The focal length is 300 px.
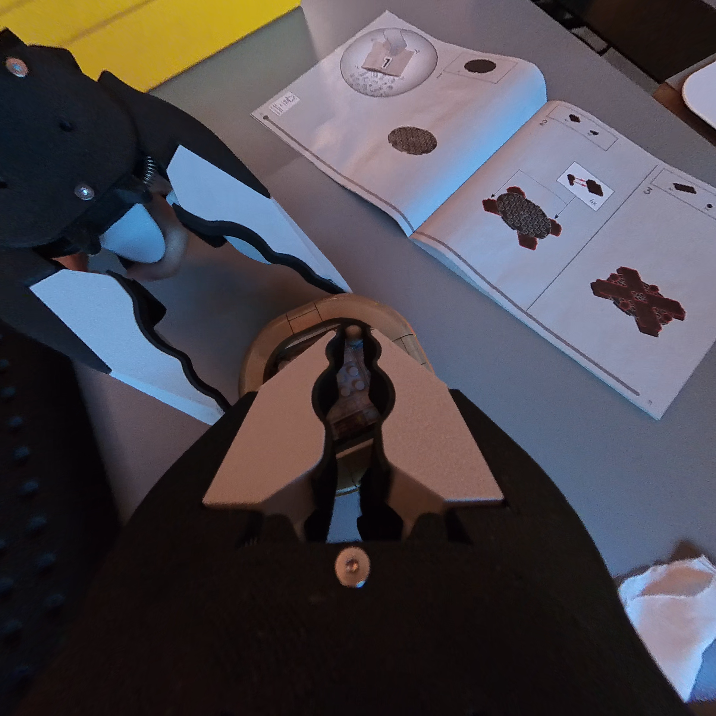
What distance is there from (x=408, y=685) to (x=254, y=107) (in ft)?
1.225

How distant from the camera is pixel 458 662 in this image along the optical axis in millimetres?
41

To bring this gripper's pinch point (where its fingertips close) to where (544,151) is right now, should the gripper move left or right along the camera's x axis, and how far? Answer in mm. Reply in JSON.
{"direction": "right", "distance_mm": 147}

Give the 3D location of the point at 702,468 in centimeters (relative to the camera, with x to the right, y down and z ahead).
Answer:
(19.8, 6.4, 17.3)

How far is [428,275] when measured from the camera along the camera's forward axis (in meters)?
0.219

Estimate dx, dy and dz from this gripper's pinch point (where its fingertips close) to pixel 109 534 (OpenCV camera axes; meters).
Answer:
(-0.146, 0.118, 0.025)

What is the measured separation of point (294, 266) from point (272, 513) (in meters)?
0.125

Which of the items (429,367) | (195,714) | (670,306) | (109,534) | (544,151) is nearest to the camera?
(195,714)

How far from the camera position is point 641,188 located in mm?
224

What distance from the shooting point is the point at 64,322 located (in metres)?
0.118

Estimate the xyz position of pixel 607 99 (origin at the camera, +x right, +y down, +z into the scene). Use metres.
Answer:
(0.207, -0.215, 0.249)

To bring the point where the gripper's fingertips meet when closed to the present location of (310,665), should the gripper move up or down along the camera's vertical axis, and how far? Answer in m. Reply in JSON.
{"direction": "down", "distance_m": 0.054}

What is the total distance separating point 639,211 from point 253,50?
1.222 ft

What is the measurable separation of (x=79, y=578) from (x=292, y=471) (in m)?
0.187

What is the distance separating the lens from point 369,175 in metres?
0.241

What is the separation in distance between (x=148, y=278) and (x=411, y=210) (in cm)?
20.6

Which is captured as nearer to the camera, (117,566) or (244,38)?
(117,566)

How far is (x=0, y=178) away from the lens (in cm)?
10.6

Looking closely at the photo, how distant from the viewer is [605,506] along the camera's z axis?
0.171 m

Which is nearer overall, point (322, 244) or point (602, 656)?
point (602, 656)

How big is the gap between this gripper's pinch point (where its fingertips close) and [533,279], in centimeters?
14.3

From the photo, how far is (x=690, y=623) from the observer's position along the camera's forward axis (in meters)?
0.148

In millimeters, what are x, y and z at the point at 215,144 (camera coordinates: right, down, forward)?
(-63, -95, 133)

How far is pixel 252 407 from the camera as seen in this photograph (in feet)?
0.292

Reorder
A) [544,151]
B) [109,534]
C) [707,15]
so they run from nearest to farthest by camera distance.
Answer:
[109,534] → [544,151] → [707,15]

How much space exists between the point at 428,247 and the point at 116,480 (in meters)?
0.265
